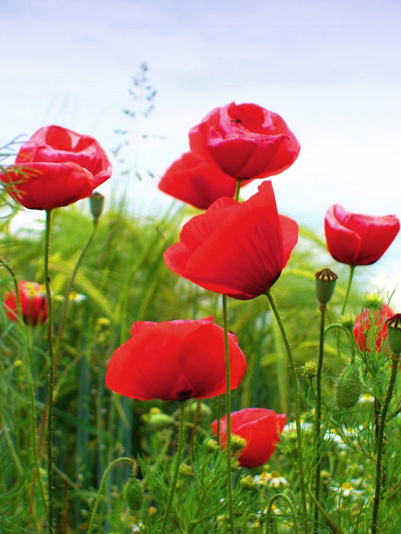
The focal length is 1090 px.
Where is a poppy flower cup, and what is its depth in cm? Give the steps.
Pixel: (174, 361)
Endpoints: (108, 368), (243, 355)
Apparent size = √((243 - 108)² + (368 - 355)²) = 136 px
Physical size ≈ 6.1 cm
Depth = focal length · physical size / apparent size = 1090 · 6.1 / 136 = 48.9 cm
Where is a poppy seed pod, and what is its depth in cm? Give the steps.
Pixel: (325, 285)
Endpoints: (322, 305), (326, 267)
Apparent size = √((326 - 322)² + (305 - 267)²) = 38 px
Physical size ≈ 1.7 cm
Depth = focal length · physical size / apparent size = 1090 · 1.7 / 38 = 48.8 cm
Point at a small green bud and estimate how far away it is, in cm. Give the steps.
Pixel: (348, 386)
Endpoints: (344, 407), (352, 363)
Apparent size = √((352 - 344)² + (407 - 363)²) = 45 px
Physical size ≈ 2.0 cm
Depth = focal length · physical size / apparent size = 1090 · 2.0 / 45 = 48.4 cm
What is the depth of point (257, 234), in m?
0.445
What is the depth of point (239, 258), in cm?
44.4
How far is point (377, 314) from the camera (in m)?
0.527
